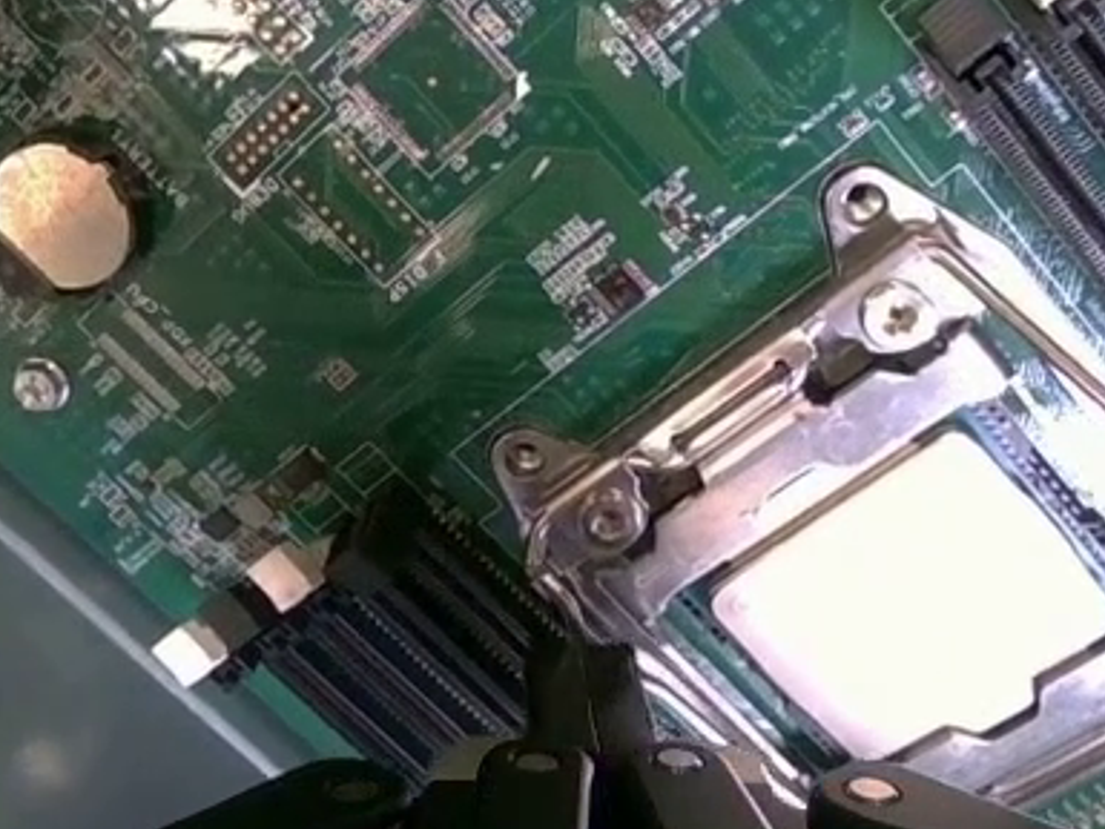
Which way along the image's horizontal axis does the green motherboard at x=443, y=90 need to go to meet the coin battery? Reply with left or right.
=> left
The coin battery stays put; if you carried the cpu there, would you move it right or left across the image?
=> left
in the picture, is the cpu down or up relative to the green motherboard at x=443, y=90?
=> down
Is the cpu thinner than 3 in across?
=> Yes.
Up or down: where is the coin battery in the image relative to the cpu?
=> up
